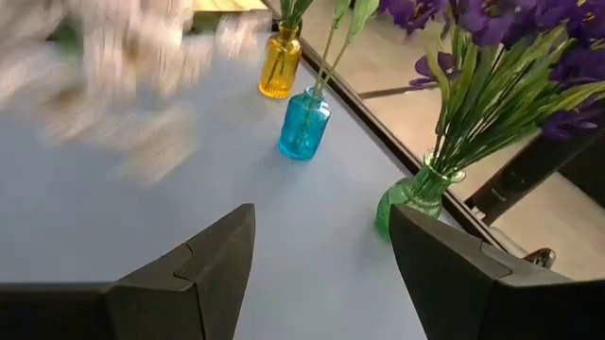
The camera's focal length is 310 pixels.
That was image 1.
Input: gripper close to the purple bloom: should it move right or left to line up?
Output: right
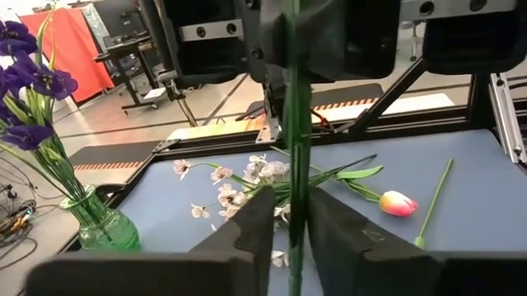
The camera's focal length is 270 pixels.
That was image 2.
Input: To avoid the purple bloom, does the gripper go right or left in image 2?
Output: right
